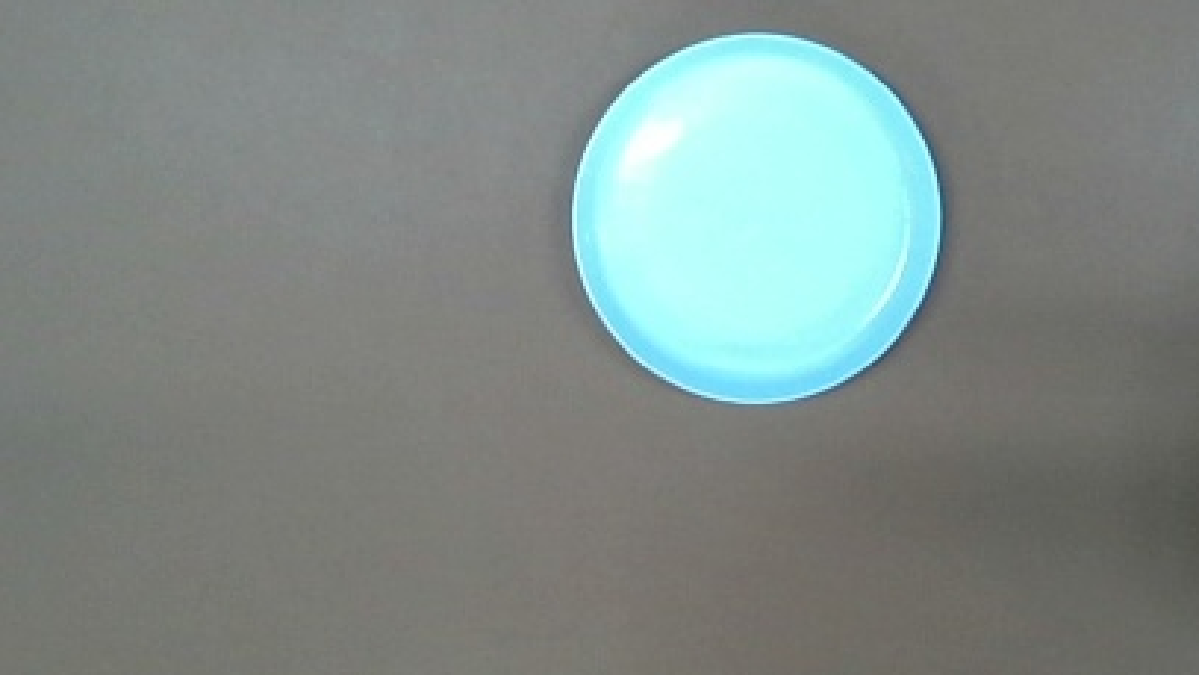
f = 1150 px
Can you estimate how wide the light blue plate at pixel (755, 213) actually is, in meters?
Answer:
About 0.185 m.
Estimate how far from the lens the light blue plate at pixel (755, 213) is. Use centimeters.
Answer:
About 58.9 cm.
